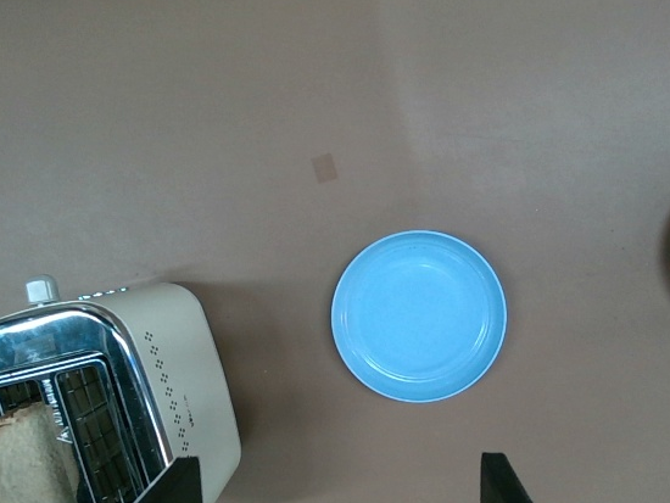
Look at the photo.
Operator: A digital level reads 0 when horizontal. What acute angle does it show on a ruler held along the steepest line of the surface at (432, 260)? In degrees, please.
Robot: 9°
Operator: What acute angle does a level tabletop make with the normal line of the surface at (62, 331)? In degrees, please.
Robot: 88°
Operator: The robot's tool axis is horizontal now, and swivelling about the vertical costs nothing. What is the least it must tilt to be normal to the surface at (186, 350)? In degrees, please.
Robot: 1°
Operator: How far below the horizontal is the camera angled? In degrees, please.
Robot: 84°
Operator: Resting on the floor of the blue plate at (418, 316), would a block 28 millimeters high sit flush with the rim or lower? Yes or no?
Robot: No
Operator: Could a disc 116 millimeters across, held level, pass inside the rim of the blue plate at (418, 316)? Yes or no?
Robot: Yes
